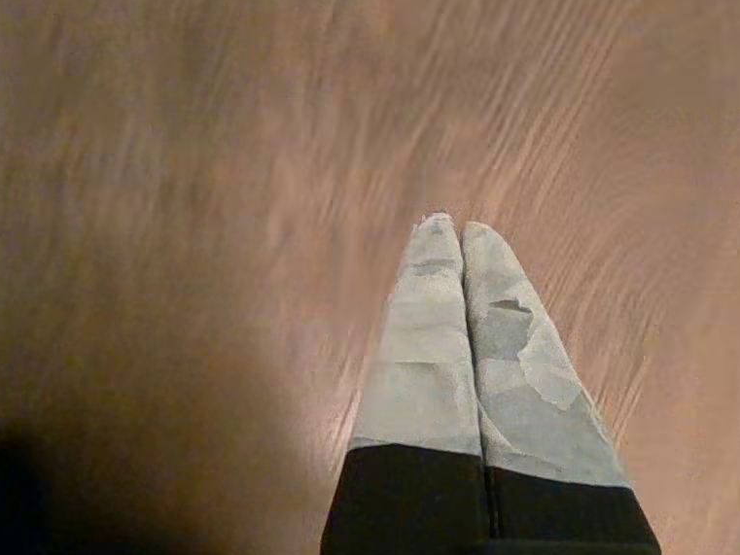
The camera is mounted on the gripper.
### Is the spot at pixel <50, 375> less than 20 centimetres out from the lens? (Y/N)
N

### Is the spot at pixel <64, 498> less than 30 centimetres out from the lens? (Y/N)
N

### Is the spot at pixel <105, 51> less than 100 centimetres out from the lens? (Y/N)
Y

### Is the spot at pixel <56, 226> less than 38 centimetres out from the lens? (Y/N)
N

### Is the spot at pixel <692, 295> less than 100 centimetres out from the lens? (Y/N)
Y

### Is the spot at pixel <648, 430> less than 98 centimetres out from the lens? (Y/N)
Y

